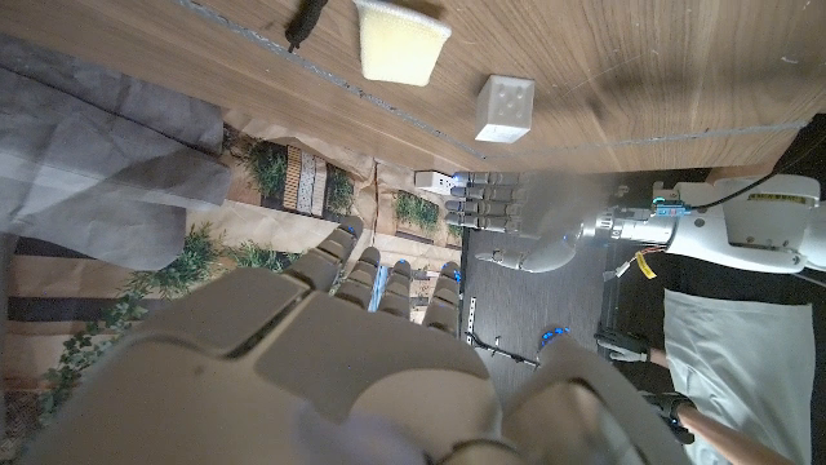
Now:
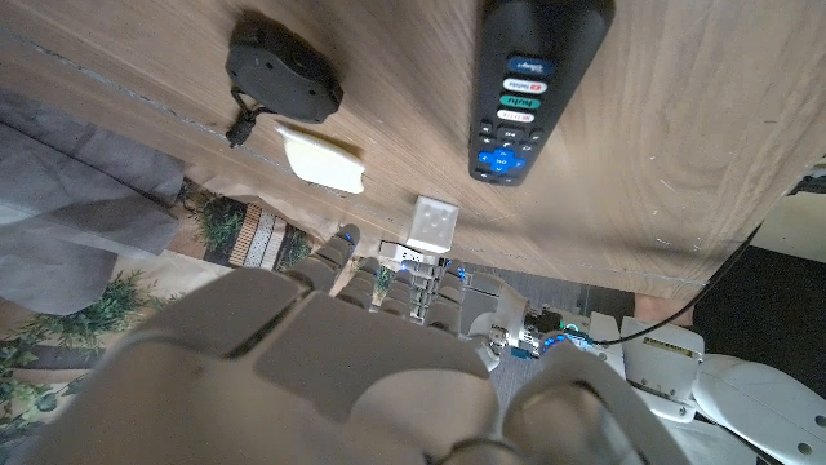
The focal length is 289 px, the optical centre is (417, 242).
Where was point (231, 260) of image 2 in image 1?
[285, 204]
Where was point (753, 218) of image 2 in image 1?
out of view
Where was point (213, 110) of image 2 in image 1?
[273, 1]
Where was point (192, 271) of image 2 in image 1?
[254, 218]
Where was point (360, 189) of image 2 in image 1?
[427, 80]
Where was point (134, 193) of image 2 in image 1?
[183, 146]
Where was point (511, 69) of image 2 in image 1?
out of view
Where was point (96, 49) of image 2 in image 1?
out of view
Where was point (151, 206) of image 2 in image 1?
[202, 157]
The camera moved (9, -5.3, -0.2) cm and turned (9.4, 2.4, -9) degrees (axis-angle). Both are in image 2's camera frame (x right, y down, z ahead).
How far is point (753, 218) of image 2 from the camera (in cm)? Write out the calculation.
Match in image 1: out of view, so can't triangulate
Estimated depth ≈ 21.1 cm
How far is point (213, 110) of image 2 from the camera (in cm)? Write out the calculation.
Match in image 1: (273, 1)
Lens distortion: small, but non-square pixels can throw off triangulation
Estimated depth ≈ 27.5 cm
